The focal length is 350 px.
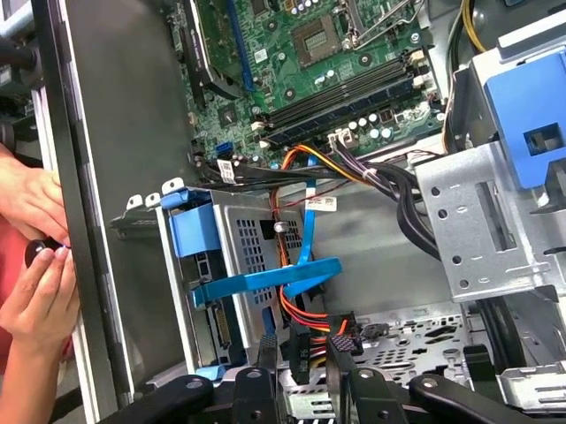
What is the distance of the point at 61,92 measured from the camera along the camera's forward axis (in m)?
0.242

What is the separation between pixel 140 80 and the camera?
1.082ft

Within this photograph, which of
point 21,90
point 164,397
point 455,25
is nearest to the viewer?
point 164,397

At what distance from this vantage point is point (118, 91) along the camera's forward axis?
0.294 m

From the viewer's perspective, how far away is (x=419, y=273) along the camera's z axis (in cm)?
30.6

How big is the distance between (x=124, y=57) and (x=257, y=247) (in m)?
0.217

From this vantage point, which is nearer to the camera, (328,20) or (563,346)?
(563,346)

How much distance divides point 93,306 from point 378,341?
204 millimetres

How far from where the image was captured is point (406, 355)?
222 mm

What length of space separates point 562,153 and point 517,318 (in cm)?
15.6

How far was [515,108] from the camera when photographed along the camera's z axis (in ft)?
0.431

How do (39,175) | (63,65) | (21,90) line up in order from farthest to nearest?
(21,90)
(39,175)
(63,65)

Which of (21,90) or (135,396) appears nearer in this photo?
(135,396)

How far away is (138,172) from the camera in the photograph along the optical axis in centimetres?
29.1

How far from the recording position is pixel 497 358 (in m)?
0.152

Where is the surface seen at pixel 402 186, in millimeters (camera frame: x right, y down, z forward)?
(77, -19, 223)

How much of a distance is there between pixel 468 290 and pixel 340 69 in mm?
242

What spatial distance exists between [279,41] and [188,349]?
0.295 meters

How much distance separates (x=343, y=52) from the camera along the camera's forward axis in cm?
31.9

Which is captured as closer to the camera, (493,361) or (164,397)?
(164,397)

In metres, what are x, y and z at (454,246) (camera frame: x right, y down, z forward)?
(0.073, 0.012, 0.147)

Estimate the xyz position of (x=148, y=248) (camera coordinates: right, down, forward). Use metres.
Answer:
(-0.110, 0.026, 0.290)

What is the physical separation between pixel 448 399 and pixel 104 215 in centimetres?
22.2
